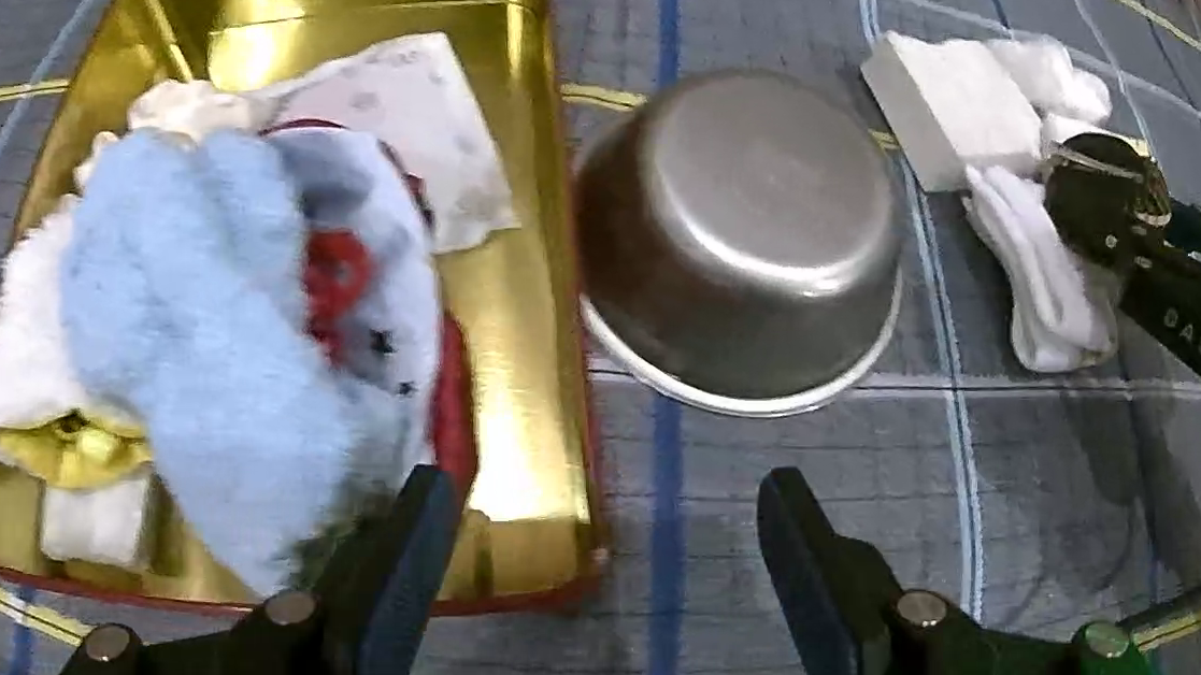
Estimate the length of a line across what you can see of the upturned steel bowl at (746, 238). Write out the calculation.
True span ≈ 11.1 cm
Edge pixels: (739, 70), (739, 415)
Span in pixels = 415 − 70 = 345 px
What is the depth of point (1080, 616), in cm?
17.6
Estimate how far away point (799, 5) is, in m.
0.289
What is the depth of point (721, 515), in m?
0.184
